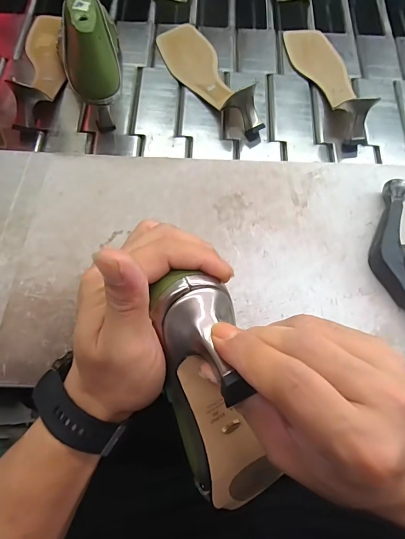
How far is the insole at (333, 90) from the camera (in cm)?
50.3
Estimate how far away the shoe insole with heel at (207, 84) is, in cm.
49.3
